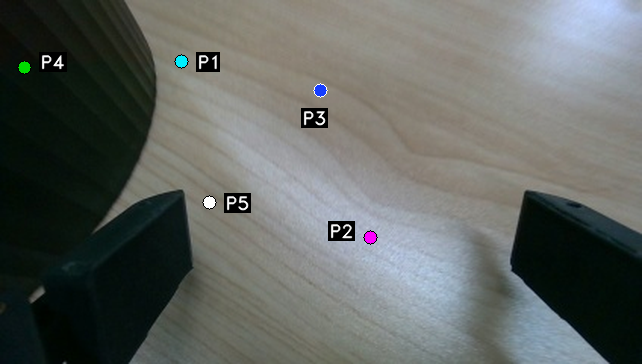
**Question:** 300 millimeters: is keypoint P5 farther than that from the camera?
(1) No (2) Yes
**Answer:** (1)

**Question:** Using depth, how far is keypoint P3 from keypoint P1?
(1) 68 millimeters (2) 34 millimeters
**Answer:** (1)

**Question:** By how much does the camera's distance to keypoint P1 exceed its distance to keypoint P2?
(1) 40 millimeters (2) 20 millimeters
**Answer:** (1)

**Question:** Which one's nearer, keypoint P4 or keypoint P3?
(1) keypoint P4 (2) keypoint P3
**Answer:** (1)

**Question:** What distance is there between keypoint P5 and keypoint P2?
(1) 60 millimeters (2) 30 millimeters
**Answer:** (1)

